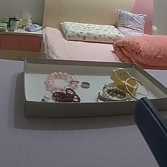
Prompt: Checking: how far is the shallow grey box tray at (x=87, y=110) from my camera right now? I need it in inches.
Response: approximately 13.9 in

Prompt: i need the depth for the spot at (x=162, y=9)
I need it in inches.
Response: approximately 102.1 in

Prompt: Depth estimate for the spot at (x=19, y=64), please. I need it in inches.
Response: approximately 20.6 in

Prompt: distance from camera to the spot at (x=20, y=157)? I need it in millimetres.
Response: approximately 249 mm

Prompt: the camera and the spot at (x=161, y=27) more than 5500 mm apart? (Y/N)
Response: N

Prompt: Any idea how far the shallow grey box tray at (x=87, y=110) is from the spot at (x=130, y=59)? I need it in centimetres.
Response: approximately 129.8 cm

